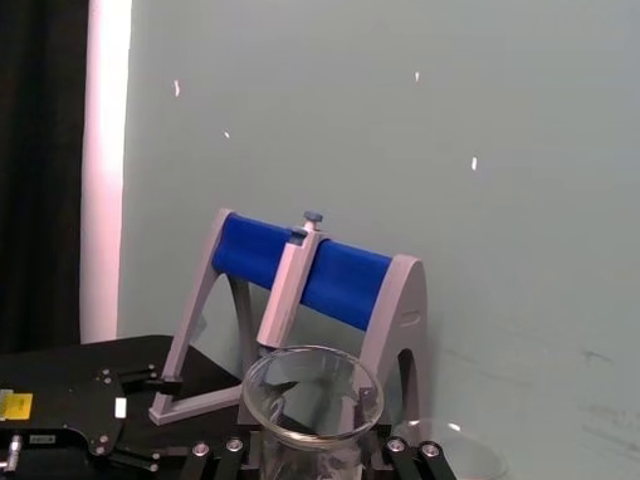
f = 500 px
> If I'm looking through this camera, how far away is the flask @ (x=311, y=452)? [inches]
about 5.4 in
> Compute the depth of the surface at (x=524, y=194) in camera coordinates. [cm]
about 44.5 cm
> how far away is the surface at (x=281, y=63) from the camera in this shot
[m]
about 0.680 m
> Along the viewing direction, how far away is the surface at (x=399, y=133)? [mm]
about 542 mm
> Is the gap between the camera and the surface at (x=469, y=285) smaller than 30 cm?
no
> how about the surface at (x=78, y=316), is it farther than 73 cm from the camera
yes
